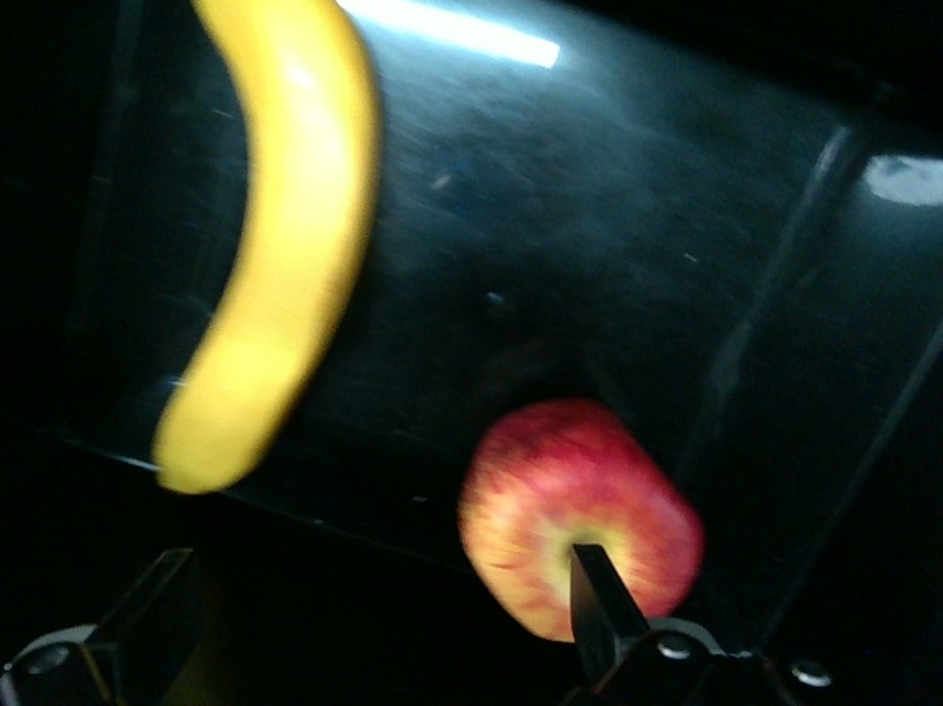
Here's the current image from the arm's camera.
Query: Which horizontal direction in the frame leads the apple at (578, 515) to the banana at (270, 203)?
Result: Left
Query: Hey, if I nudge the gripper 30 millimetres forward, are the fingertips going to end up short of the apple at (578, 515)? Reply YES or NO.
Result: NO
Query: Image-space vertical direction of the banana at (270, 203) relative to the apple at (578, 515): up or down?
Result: Up
